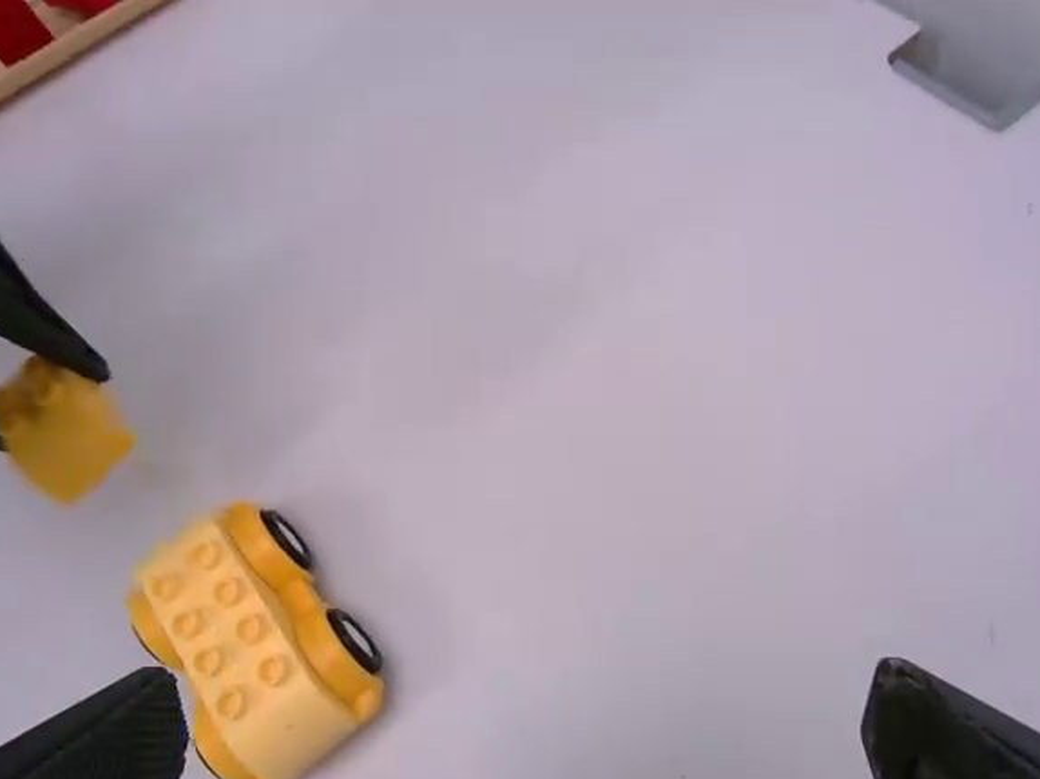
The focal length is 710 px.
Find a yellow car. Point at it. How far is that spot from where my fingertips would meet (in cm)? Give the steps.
Where the fingertips would meet: at (521, 703), depth ≈ 9.5 cm
Yellow car: at (227, 607), depth ≈ 23.2 cm
Ahead = object depth - fingertip depth = 23.2 - 9.5 = 13.7 cm
Right of the fingertips ≈ -9.5 cm
Down from the fingertips ≈ 1.9 cm
Straight-line distance = √(ahead² + right² + down²) = √(13.7² + (-9.5)² + 1.9²) = 16.8 cm
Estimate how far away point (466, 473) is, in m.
0.28
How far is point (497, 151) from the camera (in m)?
0.34
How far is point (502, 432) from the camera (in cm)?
28.5
